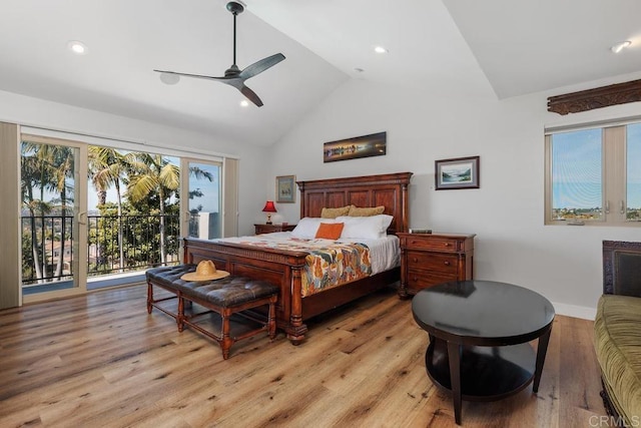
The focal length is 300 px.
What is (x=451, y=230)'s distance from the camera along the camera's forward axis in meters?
3.96

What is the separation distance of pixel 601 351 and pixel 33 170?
5.60m

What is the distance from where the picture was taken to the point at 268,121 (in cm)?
542

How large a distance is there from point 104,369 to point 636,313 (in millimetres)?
3366

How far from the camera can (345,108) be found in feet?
16.6

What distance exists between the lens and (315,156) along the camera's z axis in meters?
5.49

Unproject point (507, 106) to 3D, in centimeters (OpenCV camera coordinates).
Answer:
(217, -124, 353)

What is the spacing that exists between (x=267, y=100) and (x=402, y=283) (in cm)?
342

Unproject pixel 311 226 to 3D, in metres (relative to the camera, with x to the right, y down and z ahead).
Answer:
(-0.12, 0.18, 4.45)

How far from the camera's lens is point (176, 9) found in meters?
3.01

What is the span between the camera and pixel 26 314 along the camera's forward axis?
3.24 metres

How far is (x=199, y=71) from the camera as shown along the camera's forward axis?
3822mm

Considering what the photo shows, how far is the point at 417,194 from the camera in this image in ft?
14.0

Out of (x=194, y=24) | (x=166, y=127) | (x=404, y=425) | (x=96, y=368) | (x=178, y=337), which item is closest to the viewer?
(x=404, y=425)

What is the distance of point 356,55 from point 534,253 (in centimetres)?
294

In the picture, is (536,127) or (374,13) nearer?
(374,13)

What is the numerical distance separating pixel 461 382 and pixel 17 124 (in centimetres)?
504

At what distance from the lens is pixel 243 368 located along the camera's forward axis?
2.15 metres

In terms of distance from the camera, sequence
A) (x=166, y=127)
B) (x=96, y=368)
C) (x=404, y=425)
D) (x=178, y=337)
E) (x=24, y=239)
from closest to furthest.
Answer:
1. (x=404, y=425)
2. (x=96, y=368)
3. (x=178, y=337)
4. (x=24, y=239)
5. (x=166, y=127)

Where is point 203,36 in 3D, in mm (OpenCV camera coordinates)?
(-1296, -1970, 3373)

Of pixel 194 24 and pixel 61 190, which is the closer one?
pixel 194 24

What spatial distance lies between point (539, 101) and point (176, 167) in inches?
249

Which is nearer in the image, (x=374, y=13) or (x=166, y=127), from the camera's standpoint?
(x=374, y=13)
